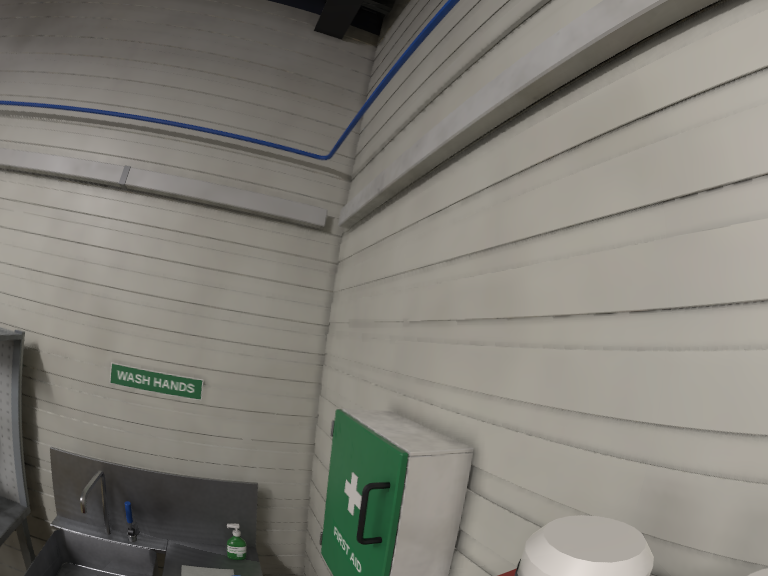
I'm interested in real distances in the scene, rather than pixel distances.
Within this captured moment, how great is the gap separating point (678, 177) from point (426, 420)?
25.45 inches

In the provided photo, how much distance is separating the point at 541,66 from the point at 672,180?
1.023ft

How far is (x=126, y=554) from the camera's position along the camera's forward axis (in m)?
0.880

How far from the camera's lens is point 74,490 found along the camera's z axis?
90.1cm

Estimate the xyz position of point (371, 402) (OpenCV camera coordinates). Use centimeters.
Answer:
(-3.6, 32.9, 100.4)

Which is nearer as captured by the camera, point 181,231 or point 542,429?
point 542,429

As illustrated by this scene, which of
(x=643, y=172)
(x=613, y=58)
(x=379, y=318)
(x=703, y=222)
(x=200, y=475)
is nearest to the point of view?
(x=703, y=222)

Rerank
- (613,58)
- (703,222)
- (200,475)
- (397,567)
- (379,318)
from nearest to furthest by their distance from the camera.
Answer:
(703,222) < (613,58) < (397,567) < (379,318) < (200,475)

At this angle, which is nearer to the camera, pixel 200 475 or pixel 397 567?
pixel 397 567

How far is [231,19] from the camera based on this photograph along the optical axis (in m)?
1.432

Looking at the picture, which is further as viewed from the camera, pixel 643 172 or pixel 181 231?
pixel 181 231

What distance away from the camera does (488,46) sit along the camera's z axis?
29.28 inches

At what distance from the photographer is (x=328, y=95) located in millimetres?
1629

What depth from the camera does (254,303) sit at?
140.6cm

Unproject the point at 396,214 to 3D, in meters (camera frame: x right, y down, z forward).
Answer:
(0.038, -0.223, 1.081)

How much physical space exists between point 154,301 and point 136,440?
1.898 ft

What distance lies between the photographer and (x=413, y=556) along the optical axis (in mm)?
510

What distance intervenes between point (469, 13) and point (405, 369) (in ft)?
3.474

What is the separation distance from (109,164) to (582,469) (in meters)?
1.746

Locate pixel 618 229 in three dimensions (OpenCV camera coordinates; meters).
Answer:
(0.313, -0.078, 0.409)

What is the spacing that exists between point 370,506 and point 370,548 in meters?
0.085

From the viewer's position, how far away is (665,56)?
12.68 inches

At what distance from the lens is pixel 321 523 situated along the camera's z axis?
1.229 meters
